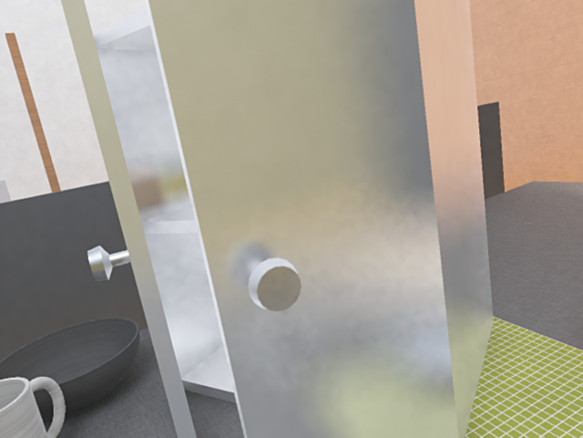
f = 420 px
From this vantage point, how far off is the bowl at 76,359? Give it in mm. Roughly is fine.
578 mm
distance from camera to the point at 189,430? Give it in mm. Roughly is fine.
349 mm
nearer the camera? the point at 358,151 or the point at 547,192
the point at 358,151
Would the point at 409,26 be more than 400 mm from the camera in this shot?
no
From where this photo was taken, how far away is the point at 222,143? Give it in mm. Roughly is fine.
223 mm
